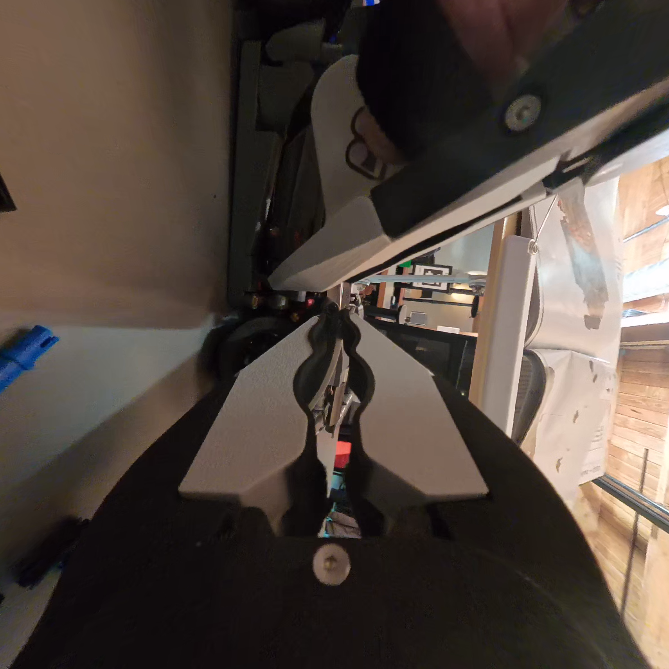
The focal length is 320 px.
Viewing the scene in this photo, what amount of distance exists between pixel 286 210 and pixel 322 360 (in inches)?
2.51

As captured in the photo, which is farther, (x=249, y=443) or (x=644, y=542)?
(x=644, y=542)

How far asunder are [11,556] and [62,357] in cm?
4.7

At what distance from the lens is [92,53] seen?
0.256 feet

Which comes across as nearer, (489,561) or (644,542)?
(489,561)

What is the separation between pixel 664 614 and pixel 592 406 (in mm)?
3987

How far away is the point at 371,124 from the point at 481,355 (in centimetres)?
23.9

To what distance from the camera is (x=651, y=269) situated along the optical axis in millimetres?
2519

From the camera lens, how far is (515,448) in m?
0.072

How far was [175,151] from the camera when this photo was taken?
107 mm

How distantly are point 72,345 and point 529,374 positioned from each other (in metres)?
0.319

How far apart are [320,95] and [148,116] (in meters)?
0.051

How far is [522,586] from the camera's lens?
0.150ft

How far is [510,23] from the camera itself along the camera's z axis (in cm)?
6.6

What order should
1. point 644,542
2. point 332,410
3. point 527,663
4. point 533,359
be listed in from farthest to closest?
point 644,542 > point 533,359 > point 332,410 > point 527,663

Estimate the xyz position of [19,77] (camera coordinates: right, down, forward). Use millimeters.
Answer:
(-63, -51, 65)

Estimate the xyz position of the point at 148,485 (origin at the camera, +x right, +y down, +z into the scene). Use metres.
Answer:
(-0.038, 0.031, 0.063)

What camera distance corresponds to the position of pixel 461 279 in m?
0.339

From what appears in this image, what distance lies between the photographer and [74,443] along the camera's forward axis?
0.083m

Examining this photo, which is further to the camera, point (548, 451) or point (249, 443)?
point (548, 451)

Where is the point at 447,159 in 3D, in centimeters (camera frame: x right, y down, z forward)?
(2.5, -3.9, 7.2)

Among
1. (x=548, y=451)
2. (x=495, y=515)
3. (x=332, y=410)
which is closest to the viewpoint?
(x=495, y=515)

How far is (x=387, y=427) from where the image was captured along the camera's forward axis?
77 mm
